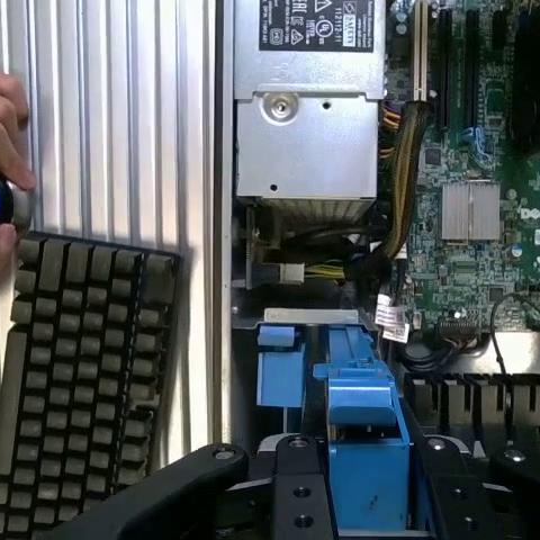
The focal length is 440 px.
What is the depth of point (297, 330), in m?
0.222
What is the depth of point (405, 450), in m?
0.115
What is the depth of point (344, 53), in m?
0.194
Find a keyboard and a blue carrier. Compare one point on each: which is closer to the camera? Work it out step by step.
Keyboard: at (71, 383), depth ≈ 34.4 cm
Blue carrier: at (363, 444), depth ≈ 11.6 cm
Depths: 11.6 < 34.4
Closer: blue carrier
